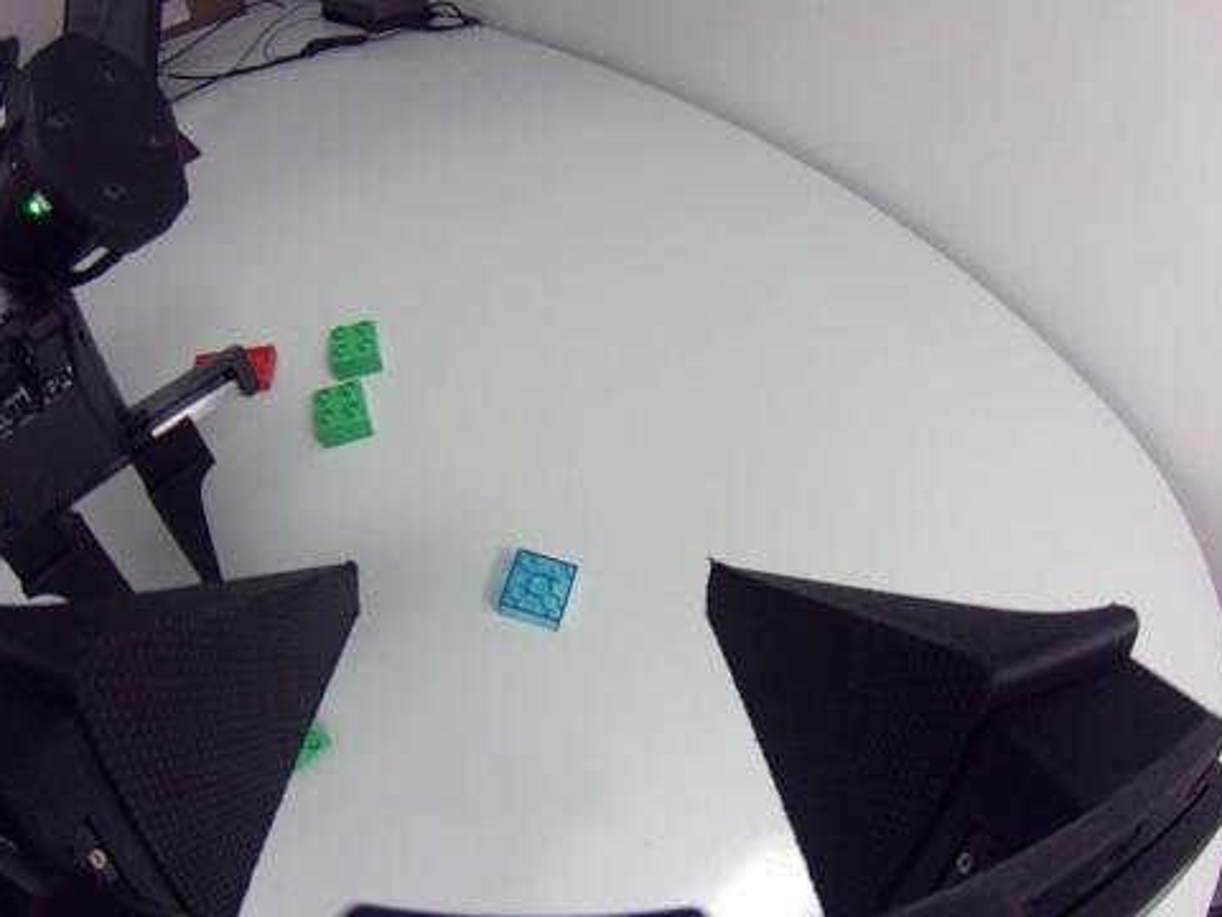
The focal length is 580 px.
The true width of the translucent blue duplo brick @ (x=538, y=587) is 2.9 cm.
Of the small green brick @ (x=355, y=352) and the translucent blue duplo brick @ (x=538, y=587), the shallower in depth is the translucent blue duplo brick.
